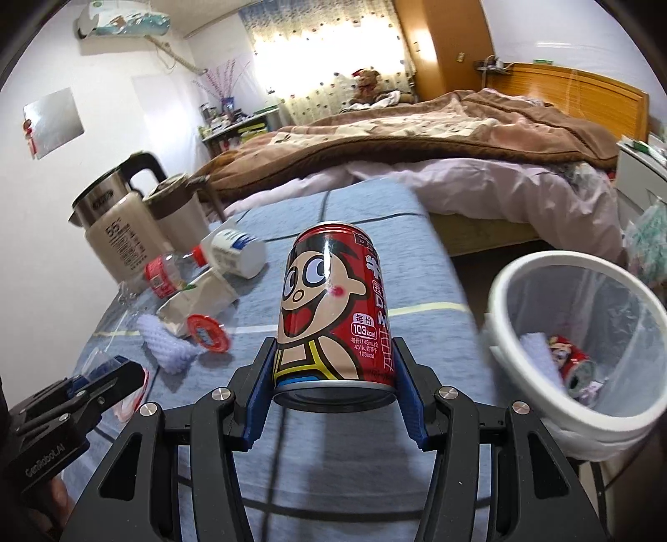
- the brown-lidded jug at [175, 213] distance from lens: 33 centimetres
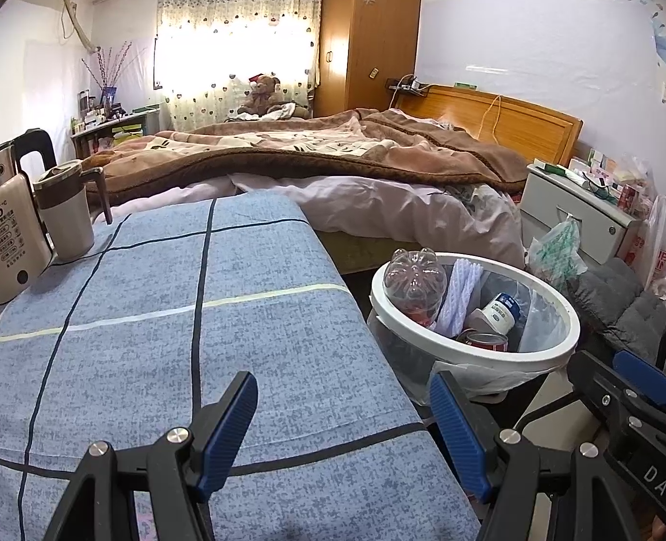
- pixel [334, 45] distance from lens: 187 centimetres
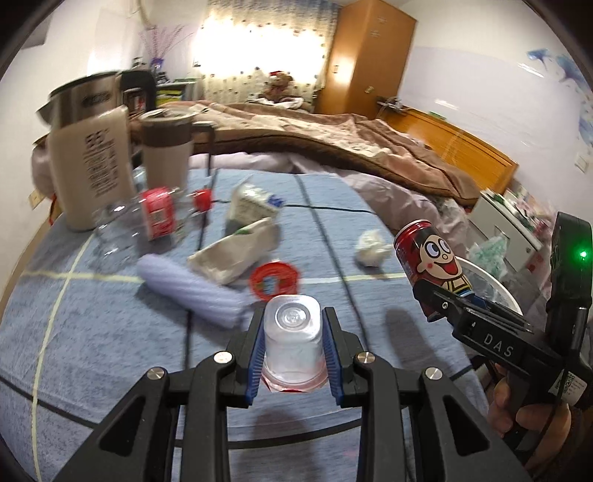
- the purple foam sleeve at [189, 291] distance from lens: 17 centimetres
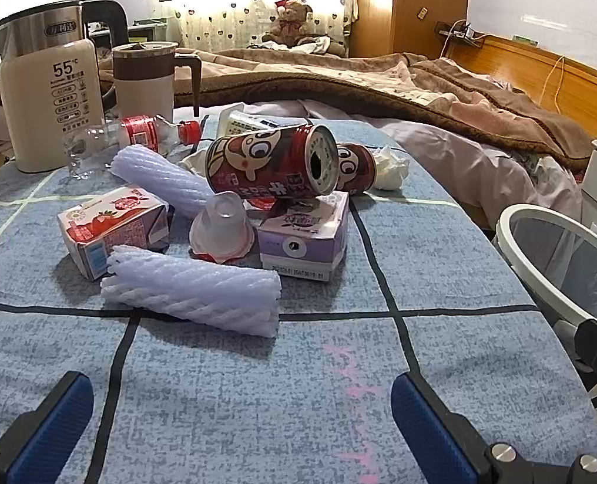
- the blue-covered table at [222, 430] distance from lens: 15 centimetres
